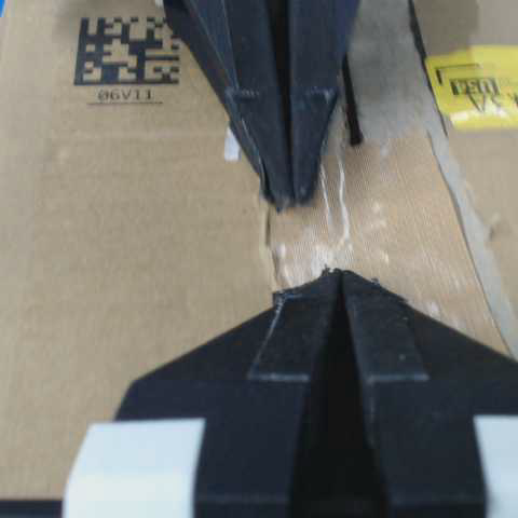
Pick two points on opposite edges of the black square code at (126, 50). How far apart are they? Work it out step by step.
True size ≈ 3.2 cm
Edges: (76, 51), (179, 50)
Size in the image = √((179 - 76)² + (51 - 50)²) = 103 px
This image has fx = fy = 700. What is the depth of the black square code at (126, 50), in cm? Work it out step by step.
Distance from the camera = focal length × true size / size in the image = 700 × 3.2 / 103 = 21.7 cm
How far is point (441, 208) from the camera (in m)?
0.18
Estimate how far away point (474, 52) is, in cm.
21.6
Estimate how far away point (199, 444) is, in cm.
8.1
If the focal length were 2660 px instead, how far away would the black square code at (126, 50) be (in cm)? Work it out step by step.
Distance from the camera = focal length × true size / size in the image = 2660 × 3.2 / 103 = 82.6 cm
